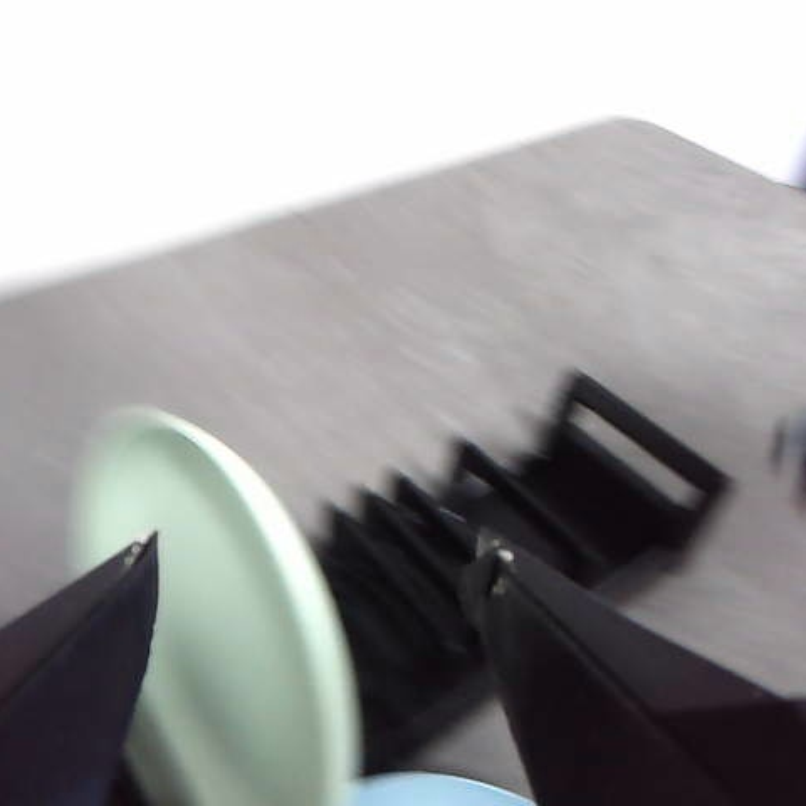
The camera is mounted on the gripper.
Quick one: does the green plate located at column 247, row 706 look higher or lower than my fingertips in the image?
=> lower
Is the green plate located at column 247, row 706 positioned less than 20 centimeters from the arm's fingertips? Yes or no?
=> no
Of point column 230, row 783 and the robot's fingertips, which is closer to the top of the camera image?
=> the robot's fingertips
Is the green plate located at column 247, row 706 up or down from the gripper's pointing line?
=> down
